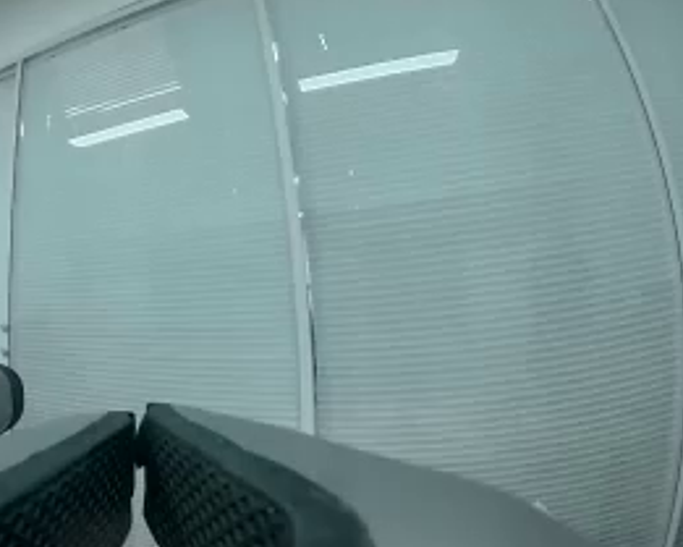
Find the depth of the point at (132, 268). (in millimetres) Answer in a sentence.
The z-distance from the camera to the point at (132, 268) is 1099 mm.
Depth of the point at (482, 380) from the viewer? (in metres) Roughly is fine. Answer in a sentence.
The camera is separated from the point at (482, 380) by 1.08 m.
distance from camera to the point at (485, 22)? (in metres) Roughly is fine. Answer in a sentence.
The range from the camera to the point at (485, 22) is 1.11 m.
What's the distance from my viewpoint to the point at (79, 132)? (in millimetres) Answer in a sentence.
The point at (79, 132) appears at a camera distance of 1112 mm.
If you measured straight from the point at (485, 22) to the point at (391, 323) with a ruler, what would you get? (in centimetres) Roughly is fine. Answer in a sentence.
Between the point at (485, 22) and the point at (391, 323), the distance is 89 cm.
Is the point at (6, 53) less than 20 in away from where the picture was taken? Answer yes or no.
No
